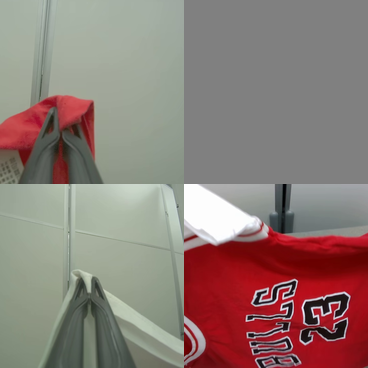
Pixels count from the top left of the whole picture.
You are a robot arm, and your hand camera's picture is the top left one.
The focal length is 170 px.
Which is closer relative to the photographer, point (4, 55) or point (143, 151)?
point (4, 55)

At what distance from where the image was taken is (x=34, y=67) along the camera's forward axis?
0.680m

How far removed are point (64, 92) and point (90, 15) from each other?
0.316 m

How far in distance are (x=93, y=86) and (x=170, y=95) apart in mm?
297

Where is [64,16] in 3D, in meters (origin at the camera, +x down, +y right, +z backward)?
(-0.299, -0.112, -0.684)

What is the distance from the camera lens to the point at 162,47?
70.1 cm

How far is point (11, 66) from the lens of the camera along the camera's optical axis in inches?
26.21

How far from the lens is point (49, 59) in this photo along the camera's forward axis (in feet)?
2.253

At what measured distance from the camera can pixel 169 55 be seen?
70.4 cm

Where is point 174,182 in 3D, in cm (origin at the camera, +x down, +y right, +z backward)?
(37.7, 34.1, -73.8)

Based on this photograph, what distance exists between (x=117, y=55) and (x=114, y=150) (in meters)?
0.390

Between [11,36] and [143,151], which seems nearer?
[11,36]

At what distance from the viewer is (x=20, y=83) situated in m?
0.673

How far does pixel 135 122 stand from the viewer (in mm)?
721

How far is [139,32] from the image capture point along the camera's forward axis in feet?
2.281

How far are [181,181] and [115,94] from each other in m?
0.458

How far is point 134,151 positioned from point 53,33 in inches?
23.14

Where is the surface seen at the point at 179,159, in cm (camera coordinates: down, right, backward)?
(27.5, 35.4, -73.6)

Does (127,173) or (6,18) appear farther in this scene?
(127,173)

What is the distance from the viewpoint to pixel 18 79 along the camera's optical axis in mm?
671

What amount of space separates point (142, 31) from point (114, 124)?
376 millimetres
